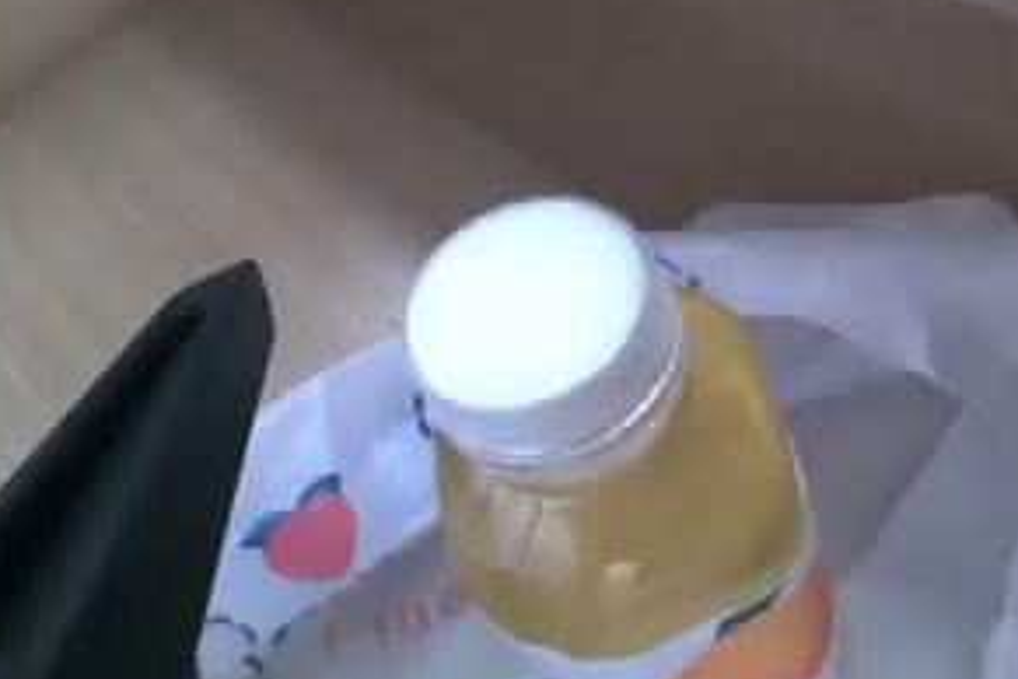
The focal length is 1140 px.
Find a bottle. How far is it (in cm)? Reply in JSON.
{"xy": [620, 484], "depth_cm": 16.7}
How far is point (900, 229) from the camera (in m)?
0.303
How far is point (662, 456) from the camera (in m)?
0.169
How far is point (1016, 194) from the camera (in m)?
0.367
